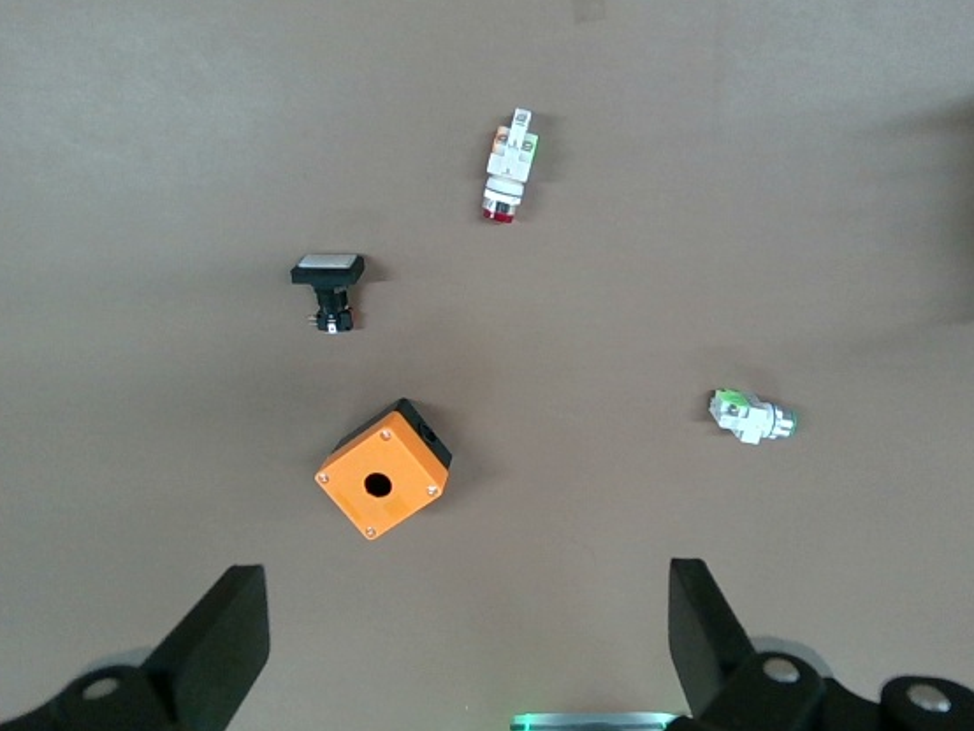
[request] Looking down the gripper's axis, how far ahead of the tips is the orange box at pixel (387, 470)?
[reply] Roughly 14.1 inches.
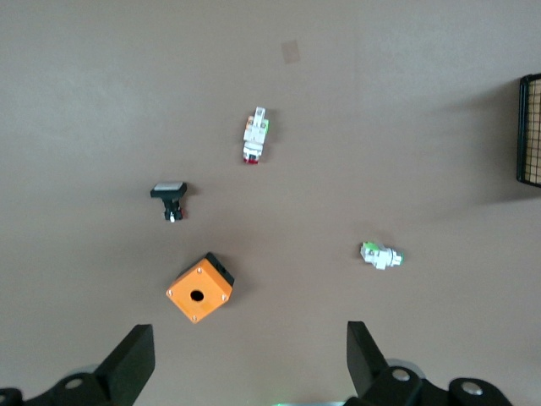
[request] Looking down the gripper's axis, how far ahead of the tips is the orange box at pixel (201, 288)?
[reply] Roughly 13.5 inches.
